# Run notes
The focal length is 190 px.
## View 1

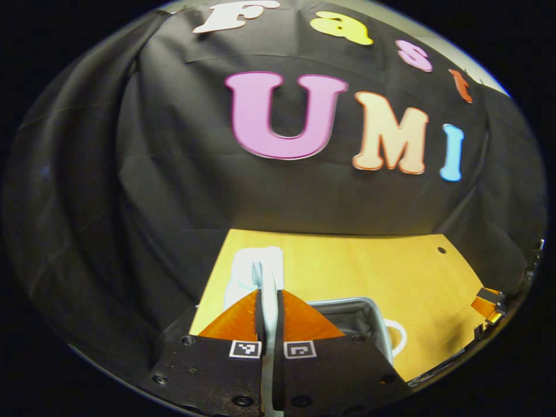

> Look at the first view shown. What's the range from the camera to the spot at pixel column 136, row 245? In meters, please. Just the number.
0.572
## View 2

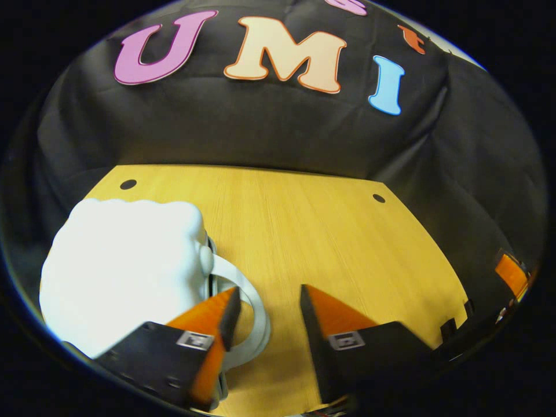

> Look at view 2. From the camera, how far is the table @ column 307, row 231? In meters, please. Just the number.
0.417
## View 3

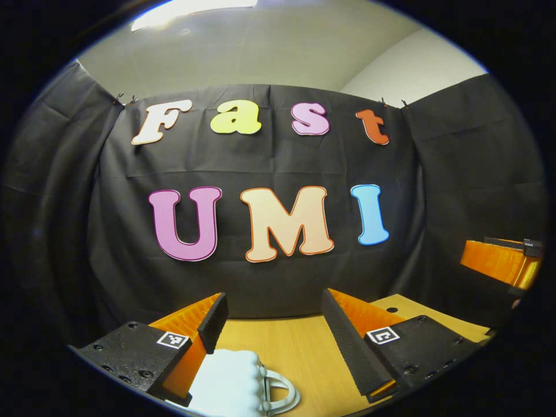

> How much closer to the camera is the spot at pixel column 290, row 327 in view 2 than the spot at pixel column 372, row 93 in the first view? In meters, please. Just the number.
0.189
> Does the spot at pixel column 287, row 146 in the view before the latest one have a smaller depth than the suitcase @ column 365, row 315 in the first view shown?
Nope
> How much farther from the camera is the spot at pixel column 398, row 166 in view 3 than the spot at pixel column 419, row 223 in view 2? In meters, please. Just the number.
0.262
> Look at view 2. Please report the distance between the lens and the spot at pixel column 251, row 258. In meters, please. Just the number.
0.332
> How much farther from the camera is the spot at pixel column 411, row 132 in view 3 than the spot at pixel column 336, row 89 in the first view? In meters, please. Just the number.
0.446
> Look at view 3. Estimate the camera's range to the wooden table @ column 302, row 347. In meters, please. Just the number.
0.439
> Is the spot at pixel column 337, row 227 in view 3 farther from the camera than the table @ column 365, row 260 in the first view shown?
Yep
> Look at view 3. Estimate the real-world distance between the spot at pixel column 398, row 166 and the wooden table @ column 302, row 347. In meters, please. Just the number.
1.014
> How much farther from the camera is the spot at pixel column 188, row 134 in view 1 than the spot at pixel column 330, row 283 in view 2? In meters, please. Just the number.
0.185
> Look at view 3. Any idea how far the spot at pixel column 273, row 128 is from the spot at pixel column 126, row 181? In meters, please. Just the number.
0.752
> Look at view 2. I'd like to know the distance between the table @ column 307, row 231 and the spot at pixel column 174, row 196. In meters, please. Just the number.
0.354
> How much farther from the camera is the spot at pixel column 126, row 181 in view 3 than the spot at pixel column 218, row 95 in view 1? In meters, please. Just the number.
0.220
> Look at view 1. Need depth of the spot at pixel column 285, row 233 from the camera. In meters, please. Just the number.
0.716
